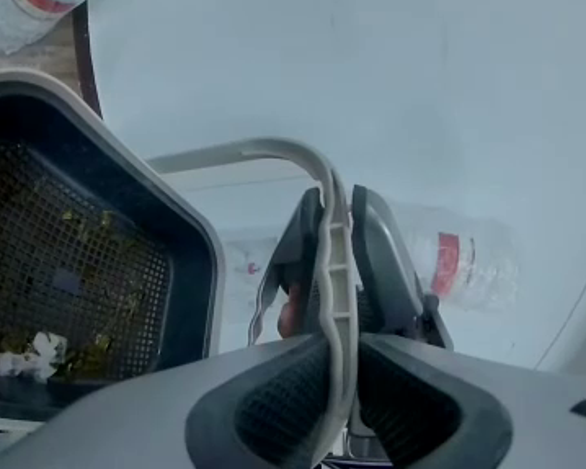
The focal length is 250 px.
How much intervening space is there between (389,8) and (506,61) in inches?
9.54

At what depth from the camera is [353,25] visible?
32.8 cm

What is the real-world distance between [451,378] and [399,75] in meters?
0.46

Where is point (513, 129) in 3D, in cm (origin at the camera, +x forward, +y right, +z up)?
(35.1, 43.8, 21.0)

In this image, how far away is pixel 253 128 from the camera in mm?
451

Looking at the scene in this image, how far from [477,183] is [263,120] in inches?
18.03

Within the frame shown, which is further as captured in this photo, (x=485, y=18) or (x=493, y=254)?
(x=493, y=254)

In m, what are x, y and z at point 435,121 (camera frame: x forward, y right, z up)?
(0.389, 0.264, 0.215)

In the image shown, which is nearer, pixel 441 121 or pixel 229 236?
pixel 441 121

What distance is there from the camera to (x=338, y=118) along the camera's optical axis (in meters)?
0.42

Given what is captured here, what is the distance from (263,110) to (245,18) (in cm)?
17.9

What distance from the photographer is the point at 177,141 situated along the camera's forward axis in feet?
1.66

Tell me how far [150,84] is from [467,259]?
2.660ft

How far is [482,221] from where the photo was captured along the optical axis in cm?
44.9

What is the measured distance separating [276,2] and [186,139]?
0.32 m

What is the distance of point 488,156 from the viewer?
0.39m

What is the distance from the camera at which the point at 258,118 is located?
441mm

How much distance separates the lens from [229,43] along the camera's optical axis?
39.2 centimetres

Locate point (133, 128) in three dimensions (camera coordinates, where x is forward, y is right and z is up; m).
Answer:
(0.525, -0.391, 0.245)

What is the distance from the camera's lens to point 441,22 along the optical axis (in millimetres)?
286

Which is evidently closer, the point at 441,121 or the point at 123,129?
the point at 441,121
